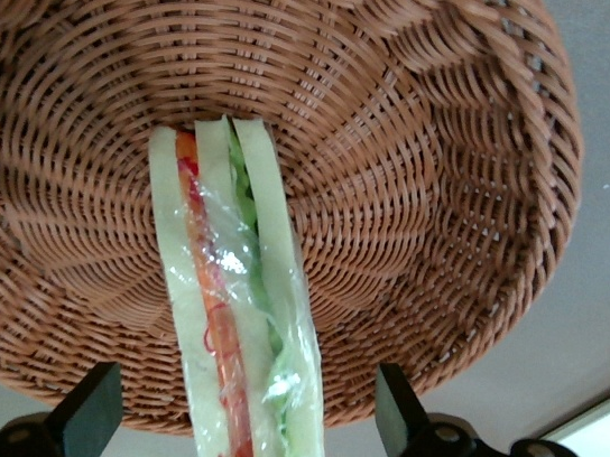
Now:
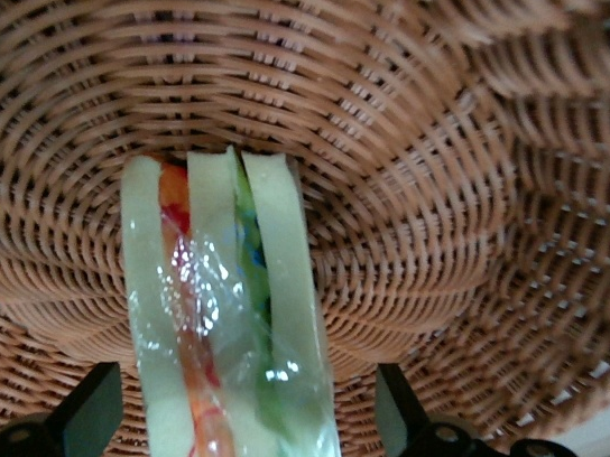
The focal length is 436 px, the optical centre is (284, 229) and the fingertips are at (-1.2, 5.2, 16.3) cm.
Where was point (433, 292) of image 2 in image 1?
[390, 236]
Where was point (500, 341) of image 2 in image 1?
[447, 274]
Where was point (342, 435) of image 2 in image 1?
[330, 375]
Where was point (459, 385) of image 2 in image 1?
[420, 317]
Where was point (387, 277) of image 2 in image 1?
[350, 221]
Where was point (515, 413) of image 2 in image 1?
[463, 331]
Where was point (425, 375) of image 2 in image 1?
[395, 314]
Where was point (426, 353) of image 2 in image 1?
[394, 296]
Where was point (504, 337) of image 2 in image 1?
[450, 271]
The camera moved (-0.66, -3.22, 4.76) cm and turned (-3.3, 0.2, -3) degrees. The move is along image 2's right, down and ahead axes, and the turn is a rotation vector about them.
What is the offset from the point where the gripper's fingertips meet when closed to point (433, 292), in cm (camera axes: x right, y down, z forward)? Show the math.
Match in image 1: (390, 236)
Lens distortion: small
Corrected for the turn = (390, 236) rotated by (3.3, -0.2, 3) degrees = (389, 216)
Disparity in y = 216 - 292 = -76 px
Pixels from centre = 216 - 229 = -13 px
Depth = (focal length × move down - pixels from centre × move ahead) / disparity = (436 × (-3.22) - (-13) × 4.76) / (-76) = (-1403.92 - (-61.88)) / (-76) = -1342.04 / (-76) = 17.7 cm
Right of the camera = (x - centre x) × depth / focal length = (433 - 284) × 17.7 / 436 = 6.0 cm
Down from the camera = (y - centre y) × depth / focal length = (292 - 229) × 17.7 / 436 = 2.6 cm
Offset = (right, down, depth) - fingertips = (6.0, 2.6, 17.7) - (-1.2, 5.2, 16.3) = (7.2, -2.6, 1.4) cm
Would the fingertips close on that exact spot? no
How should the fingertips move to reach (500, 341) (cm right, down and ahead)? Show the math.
Match in image 1: (447, 274)
Lens distortion: small
Corrected for the turn = (447, 274) rotated by (3.3, -0.2, 3) degrees = (443, 257)
Disparity in y = 257 - 341 = -84 px
Pixels from centre = 257 - 229 = 28 px
Depth = (focal length × move down - pixels from centre × move ahead) / disparity = (436 × (-3.22) - 28 × 4.76) / (-84) = (-1403.92 - 133.28) / (-84) = -1537.2 / (-84) = 18.3 cm
Right of the camera = (x - centre x) × depth / focal length = (500 - 284) × 18.3 / 436 = 9.1 cm
Down from the camera = (y - centre y) × depth / focal length = (341 - 229) × 18.3 / 436 = 4.7 cm
Offset = (right, down, depth) - fingertips = (9.1, 4.7, 18.3) - (-1.2, 5.2, 16.3) = (10.3, -0.5, 2.0) cm
Would the fingertips close on that exact spot? no
